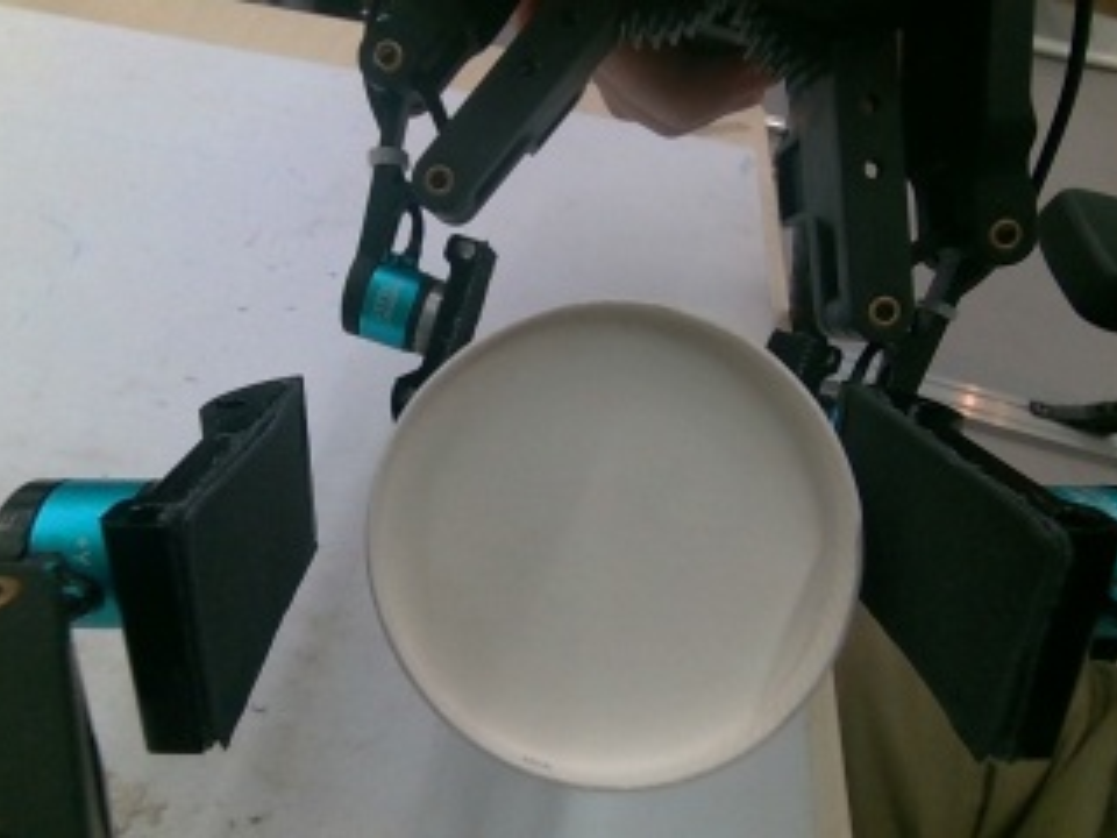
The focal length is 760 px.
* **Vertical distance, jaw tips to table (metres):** 0.13
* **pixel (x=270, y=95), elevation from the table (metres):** 0.00
